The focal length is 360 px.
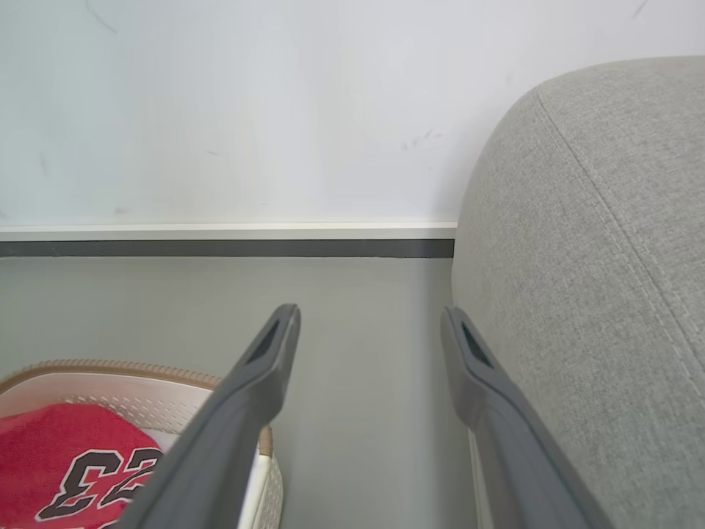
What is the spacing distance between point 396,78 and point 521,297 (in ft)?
1.128

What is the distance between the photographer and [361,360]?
0.495 meters

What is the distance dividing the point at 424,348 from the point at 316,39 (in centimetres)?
40.8

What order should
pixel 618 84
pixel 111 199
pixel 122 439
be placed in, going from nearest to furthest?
pixel 618 84 → pixel 122 439 → pixel 111 199

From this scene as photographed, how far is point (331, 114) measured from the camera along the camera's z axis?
48.0cm

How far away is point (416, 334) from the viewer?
518 mm

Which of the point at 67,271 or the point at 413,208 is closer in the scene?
the point at 413,208

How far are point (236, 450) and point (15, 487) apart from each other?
1.243 ft

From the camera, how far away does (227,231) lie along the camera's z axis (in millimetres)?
624

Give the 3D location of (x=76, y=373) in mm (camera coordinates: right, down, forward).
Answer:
(-261, 103, 340)

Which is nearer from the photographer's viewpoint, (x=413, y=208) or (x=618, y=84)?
(x=618, y=84)

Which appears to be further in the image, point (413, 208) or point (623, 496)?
point (413, 208)

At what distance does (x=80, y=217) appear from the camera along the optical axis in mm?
649

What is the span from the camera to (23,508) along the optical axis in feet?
0.919

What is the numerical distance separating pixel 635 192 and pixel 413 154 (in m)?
0.364

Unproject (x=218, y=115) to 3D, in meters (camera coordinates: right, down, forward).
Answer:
(-0.177, -0.197, 0.500)

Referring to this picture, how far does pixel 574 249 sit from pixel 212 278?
58.8 cm

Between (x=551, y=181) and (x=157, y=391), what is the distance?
0.375m

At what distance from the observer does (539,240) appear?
0.201 meters

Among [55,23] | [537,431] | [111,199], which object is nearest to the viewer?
[537,431]

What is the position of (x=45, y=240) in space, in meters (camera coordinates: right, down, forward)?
(-0.566, -0.044, 0.683)

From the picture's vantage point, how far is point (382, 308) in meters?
0.559

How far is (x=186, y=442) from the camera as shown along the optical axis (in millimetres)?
65
